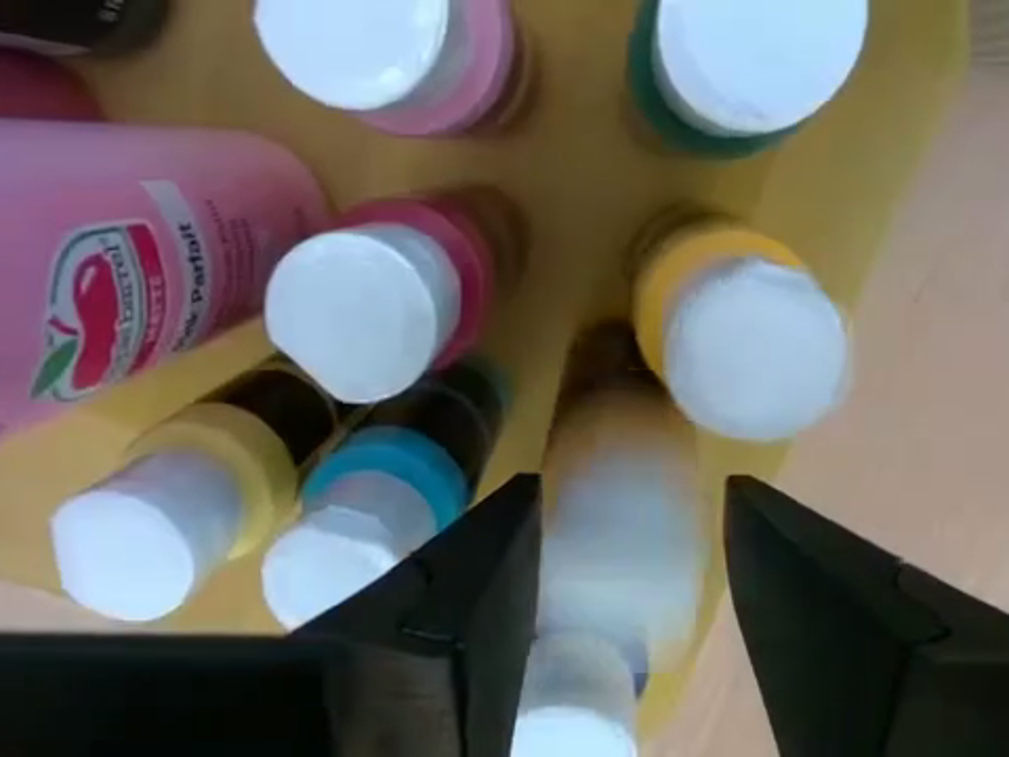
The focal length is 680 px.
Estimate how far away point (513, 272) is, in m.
0.182
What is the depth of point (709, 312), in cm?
9.9
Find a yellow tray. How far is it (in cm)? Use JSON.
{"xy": [816, 192], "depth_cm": 18.9}
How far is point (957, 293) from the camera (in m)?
0.196
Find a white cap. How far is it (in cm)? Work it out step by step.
Pixel: (148, 528)
Edge pixels: (115, 473), (186, 597)
Span in pixels = √((186 - 115)² + (597 - 473)²) = 143 px
Physical span ≈ 2.5 cm
Distance from the camera = focal length · physical span / span in pixels = 680 · 2.5 / 143 = 11.9 cm
